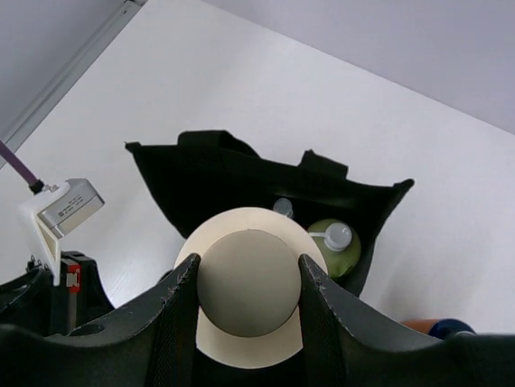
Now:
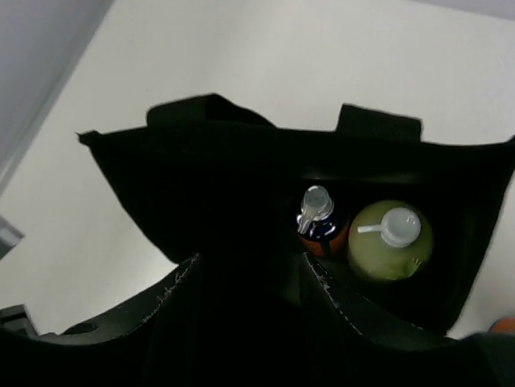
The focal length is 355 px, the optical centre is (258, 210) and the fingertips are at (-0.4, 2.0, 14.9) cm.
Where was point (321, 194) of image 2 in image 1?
[286, 205]
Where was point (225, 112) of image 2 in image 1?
[230, 143]
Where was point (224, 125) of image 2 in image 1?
[230, 152]
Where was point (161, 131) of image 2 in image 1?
[184, 149]
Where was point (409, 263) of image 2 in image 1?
[341, 265]
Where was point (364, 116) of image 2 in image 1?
[317, 160]
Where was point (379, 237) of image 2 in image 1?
[323, 241]
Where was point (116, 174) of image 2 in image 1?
[148, 173]
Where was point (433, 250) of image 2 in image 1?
[359, 259]
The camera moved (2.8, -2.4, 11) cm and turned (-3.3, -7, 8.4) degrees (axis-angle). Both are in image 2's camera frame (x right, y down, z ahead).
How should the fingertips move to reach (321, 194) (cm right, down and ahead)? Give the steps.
In image 1: (286, 205)
Lens distortion: small
With the camera's turn undone = (286, 205) rotated by (3.3, 7, -8.4) degrees = (328, 177)
Shift in y = 177 - 194 = -17 px
Pixels from centre = 177 - 210 = -33 px
Depth = (focal length * move down - pixels from centre * move ahead) / shift = (355 * (-2.4) - (-33) * 11) / (-17) = (-852 - (-363)) / (-17) = -489 / (-17) = 28.8 cm
Right of the camera = (x - centre x) * depth / focal length = (321 - 258) * 28.8 / 355 = 5.1 cm
Down from the camera = (y - centre y) * depth / focal length = (194 - 210) * 28.8 / 355 = -1.3 cm
Offset = (right, down, depth) - fingertips = (5.1, -1.3, 28.8) - (-0.4, 2.0, 14.9) = (5.5, -3.3, 13.9) cm
Would closing now pinch that exact spot? no
